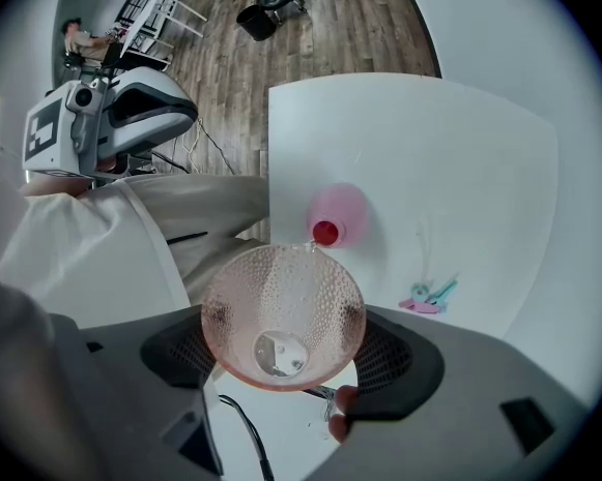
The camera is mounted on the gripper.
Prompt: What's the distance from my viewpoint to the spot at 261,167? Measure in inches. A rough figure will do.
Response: About 44 in.

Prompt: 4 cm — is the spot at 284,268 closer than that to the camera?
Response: No

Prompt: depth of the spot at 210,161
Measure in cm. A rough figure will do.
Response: It's roughly 126 cm from the lens.

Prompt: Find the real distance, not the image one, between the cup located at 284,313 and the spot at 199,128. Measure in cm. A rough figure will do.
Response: 190 cm

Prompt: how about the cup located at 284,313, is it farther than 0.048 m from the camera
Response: Yes

